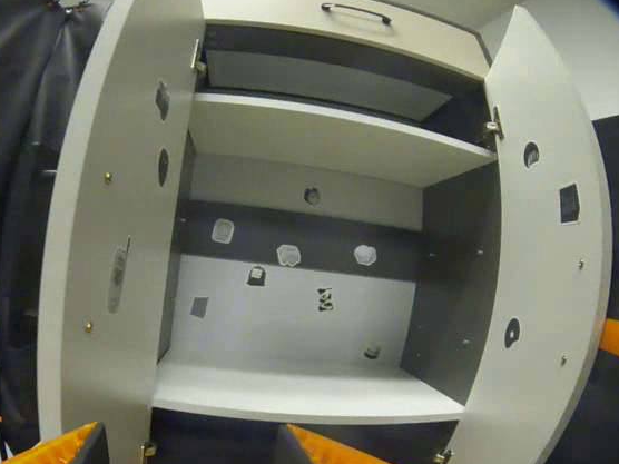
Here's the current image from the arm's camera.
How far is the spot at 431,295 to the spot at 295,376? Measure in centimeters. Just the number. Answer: 31.3
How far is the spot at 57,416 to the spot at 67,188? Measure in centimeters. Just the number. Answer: 12.9
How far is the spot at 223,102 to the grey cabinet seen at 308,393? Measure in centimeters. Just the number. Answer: 46.7
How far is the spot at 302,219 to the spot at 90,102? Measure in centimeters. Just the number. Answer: 56.1
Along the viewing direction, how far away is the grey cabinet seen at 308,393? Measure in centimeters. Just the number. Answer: 45.5
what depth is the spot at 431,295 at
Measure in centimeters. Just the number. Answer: 65.9
